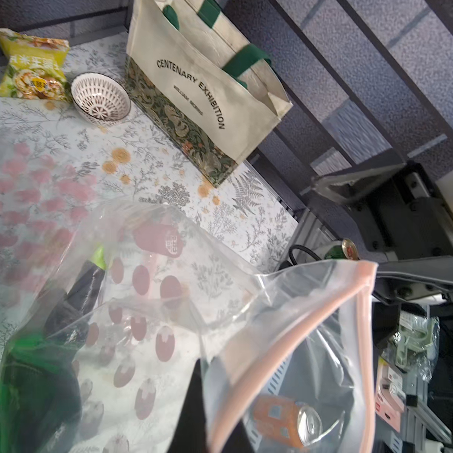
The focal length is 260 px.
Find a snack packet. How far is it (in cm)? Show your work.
Location: (34, 79)
Endpoints: (29, 98), (33, 36)
Span in pixels = sqrt((33 - 29)^2 + (98 - 36)^2) = 62 px
Real span ≈ 11.2 cm
Depth = focal length * real span / span in pixels = 260 * 11.2 / 62 = 47.0 cm
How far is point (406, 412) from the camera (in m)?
0.656
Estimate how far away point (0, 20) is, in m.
0.486
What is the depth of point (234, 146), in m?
0.568
